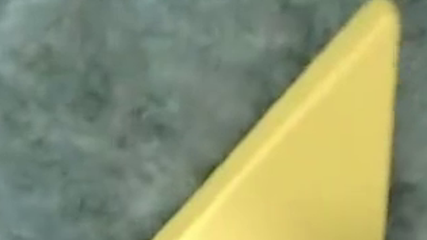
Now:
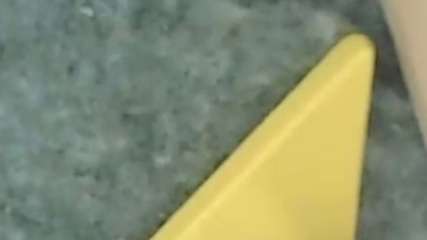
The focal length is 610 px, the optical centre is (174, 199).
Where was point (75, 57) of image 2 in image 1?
out of view
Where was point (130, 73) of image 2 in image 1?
out of view
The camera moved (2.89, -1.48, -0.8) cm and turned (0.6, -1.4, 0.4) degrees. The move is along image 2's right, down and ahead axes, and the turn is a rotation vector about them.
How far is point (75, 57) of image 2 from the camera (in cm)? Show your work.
In image 1: out of view, so can't triangulate
Depth ~ 9.8 cm
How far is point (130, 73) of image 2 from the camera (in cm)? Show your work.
In image 1: out of view, so can't triangulate
Depth ~ 10.0 cm
